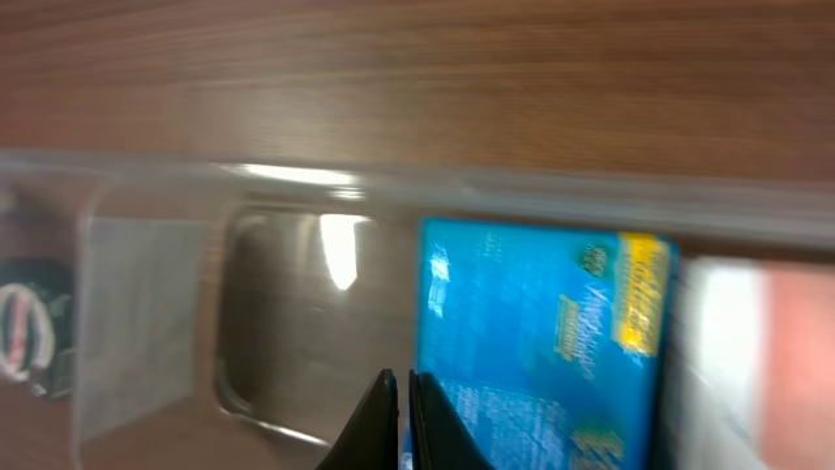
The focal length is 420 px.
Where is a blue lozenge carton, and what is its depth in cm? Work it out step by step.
Location: (543, 298)
Endpoints: (418, 340), (657, 357)
Size in pixels = sqrt((657 - 418)^2 + (357 - 340)^2) = 240 px
Real size: about 7.6 cm
Distance = focal length * real size / size in pixels = 420 * 7.6 / 240 = 13.3 cm
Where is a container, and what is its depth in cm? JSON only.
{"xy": [242, 260], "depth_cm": 22.0}
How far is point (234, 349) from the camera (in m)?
0.221
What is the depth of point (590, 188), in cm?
16.8
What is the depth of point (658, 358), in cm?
13.1
